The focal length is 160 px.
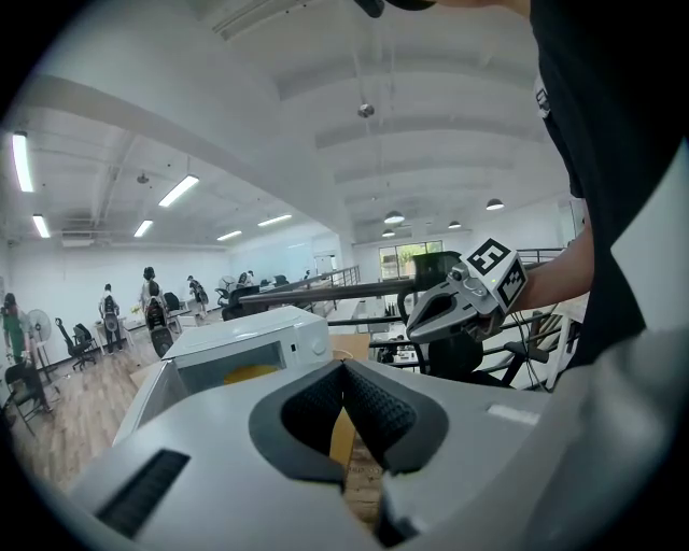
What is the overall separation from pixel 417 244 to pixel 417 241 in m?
0.140

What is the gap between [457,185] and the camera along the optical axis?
390.8 cm

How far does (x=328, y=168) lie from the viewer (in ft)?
11.097

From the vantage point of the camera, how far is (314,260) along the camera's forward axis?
17.821 ft

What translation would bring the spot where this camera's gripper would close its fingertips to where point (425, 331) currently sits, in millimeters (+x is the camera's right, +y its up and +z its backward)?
(111, -30, -106)

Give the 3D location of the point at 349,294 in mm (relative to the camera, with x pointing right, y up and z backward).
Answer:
(31, -118, -997)

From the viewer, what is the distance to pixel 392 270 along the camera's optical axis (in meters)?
5.886

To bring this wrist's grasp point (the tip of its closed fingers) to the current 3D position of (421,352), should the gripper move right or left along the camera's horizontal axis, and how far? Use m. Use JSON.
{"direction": "right", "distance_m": 0.351}

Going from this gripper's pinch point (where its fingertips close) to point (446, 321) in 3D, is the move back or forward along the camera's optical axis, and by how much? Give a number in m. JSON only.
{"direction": "forward", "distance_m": 0.096}

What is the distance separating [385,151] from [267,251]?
483.3cm

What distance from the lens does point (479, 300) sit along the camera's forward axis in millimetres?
185

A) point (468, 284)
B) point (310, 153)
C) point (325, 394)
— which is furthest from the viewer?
point (310, 153)

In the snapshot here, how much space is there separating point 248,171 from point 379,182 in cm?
362.1

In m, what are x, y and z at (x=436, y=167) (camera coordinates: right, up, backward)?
(2.336, 2.746, -3.336)

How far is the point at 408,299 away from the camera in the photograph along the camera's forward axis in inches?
28.72

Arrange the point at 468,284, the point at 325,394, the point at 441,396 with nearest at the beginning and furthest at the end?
the point at 441,396 → the point at 325,394 → the point at 468,284

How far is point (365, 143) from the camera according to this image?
9.072ft

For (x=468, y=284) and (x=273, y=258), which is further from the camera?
(x=273, y=258)

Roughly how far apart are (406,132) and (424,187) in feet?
6.642

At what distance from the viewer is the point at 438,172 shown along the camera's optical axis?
350.6 cm

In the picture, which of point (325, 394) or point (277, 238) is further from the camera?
point (277, 238)

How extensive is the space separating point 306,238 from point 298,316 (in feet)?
17.194

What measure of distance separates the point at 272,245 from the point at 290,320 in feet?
18.647

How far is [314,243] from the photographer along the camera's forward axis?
5.443 m

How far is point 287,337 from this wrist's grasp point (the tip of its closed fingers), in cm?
38.1

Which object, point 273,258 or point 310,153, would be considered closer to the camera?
point 310,153

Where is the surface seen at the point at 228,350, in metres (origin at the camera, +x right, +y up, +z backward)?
(-0.289, -0.188, -0.334)
